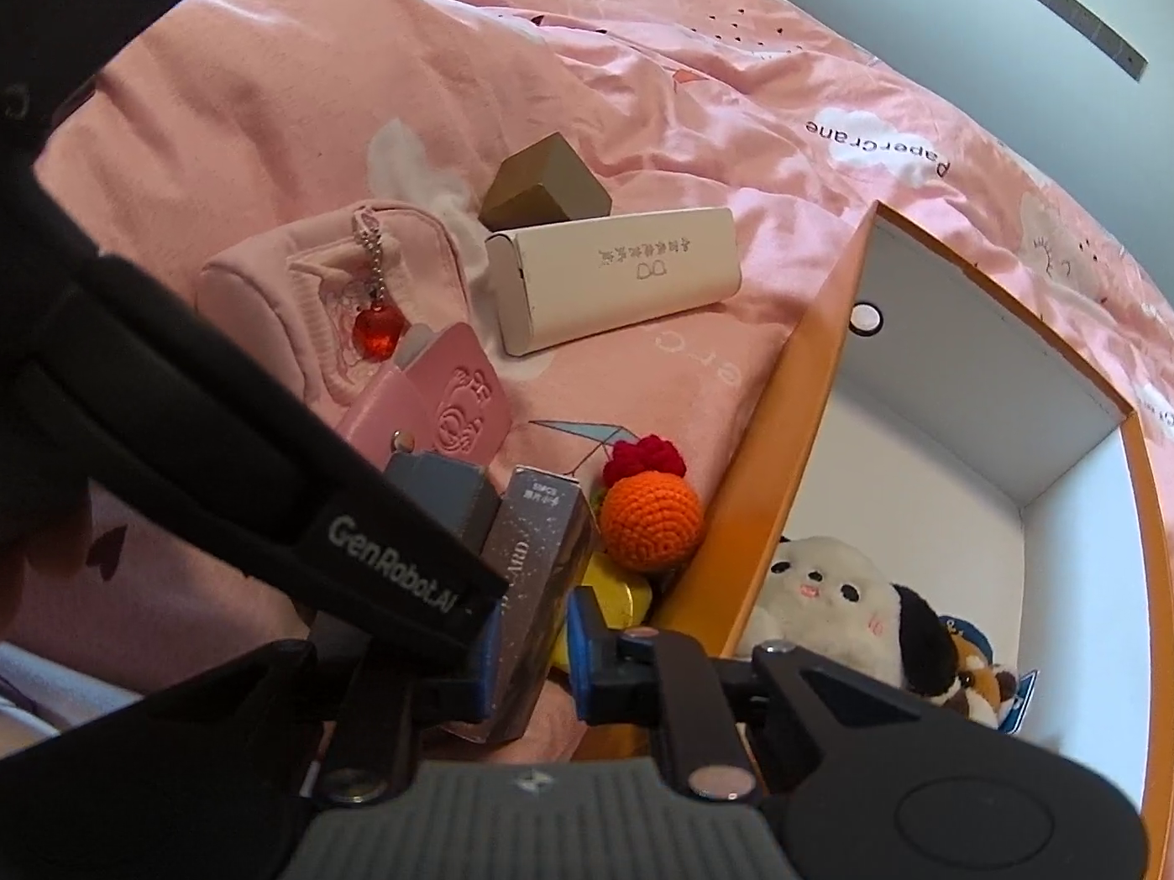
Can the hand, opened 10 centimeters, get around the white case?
Yes.
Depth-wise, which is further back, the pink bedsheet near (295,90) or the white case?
The white case.
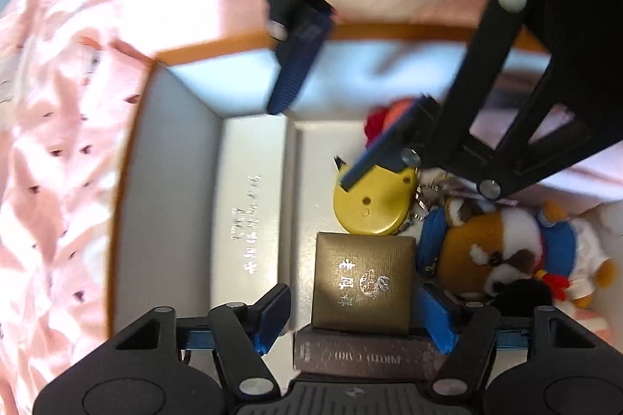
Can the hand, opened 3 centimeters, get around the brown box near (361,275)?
No.
